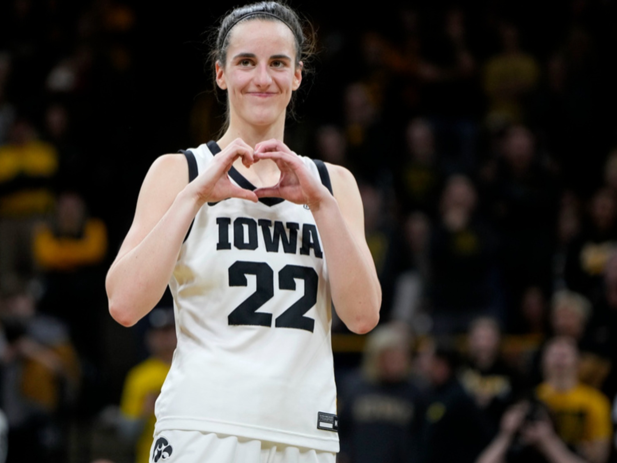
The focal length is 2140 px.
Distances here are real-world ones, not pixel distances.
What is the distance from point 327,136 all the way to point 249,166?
48.2 feet

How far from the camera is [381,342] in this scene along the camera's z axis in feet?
54.2

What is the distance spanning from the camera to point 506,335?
62.3ft

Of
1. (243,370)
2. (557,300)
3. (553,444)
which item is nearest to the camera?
(243,370)

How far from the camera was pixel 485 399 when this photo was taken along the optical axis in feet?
53.5

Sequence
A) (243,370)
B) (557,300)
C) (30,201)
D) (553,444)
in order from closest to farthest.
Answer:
(243,370) < (553,444) < (557,300) < (30,201)

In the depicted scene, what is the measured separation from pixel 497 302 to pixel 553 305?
68.1 inches

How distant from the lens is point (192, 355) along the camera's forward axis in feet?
19.7

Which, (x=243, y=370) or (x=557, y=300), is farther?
(x=557, y=300)

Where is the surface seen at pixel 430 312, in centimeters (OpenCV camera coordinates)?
(110, 73, 1924)

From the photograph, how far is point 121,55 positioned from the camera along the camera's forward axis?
2399 cm

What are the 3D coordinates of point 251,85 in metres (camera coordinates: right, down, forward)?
(-0.17, -0.43, 6.37)

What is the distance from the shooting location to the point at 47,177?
20.9 metres

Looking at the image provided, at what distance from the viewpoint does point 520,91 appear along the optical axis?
23011 mm

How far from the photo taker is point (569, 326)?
17.1 metres

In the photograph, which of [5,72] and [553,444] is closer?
[553,444]

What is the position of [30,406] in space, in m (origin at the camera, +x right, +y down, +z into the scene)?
(-2.30, 1.45, 17.69)

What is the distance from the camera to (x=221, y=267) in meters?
6.08

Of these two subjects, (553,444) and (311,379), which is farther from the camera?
(553,444)

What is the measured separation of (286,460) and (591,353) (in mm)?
11220

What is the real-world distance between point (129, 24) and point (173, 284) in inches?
732

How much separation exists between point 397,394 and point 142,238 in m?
10.3

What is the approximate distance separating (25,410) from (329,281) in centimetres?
1177
